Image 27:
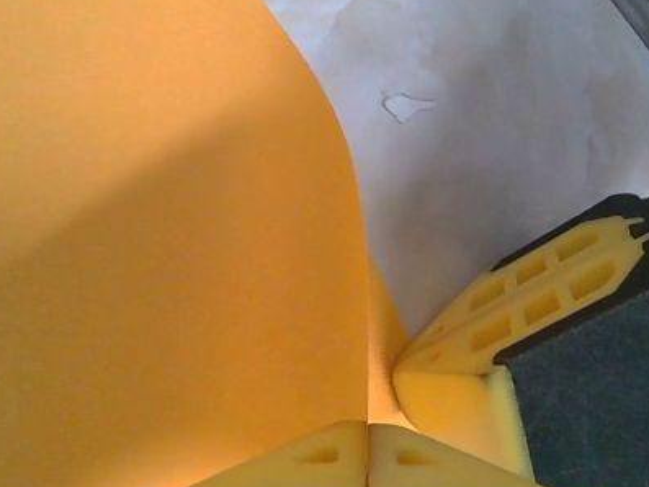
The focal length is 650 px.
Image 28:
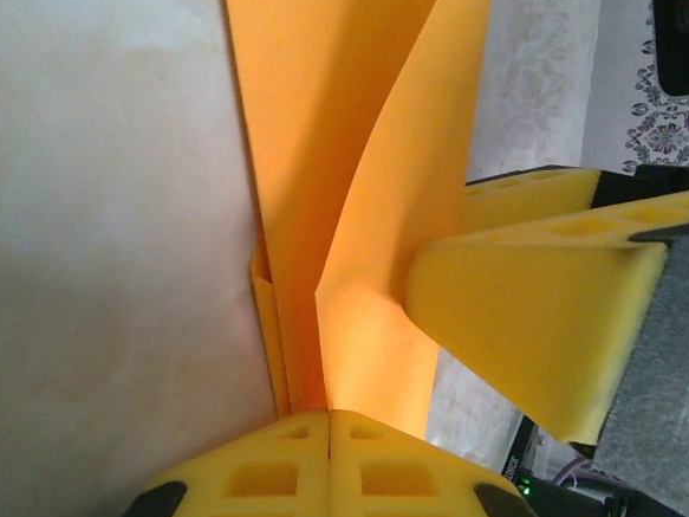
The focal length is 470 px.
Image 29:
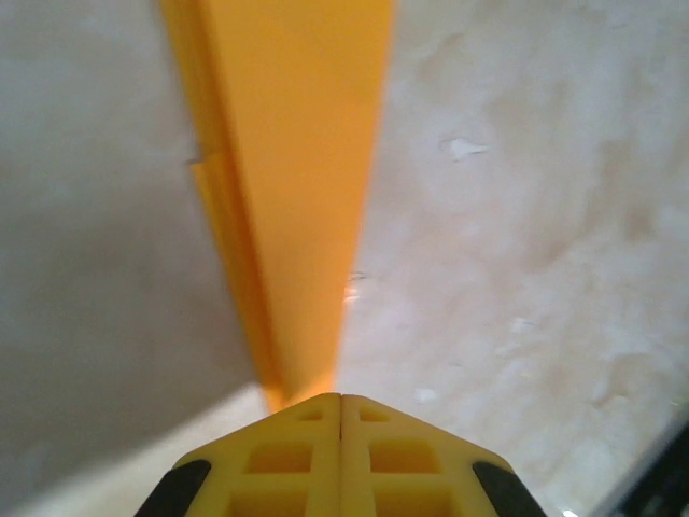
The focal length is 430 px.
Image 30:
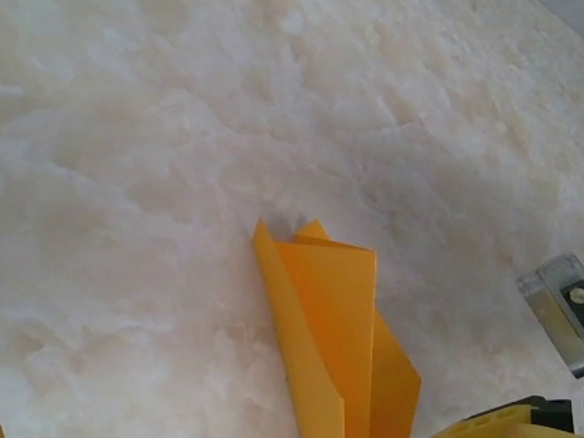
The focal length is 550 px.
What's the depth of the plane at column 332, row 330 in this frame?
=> 251 mm
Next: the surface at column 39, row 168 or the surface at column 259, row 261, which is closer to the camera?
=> the surface at column 39, row 168
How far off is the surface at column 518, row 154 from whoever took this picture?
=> 509 mm
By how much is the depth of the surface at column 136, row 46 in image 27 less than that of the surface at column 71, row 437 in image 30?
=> 75 mm
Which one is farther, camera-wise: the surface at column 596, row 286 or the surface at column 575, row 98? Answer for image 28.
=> the surface at column 575, row 98
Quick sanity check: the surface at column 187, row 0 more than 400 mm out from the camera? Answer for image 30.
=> no
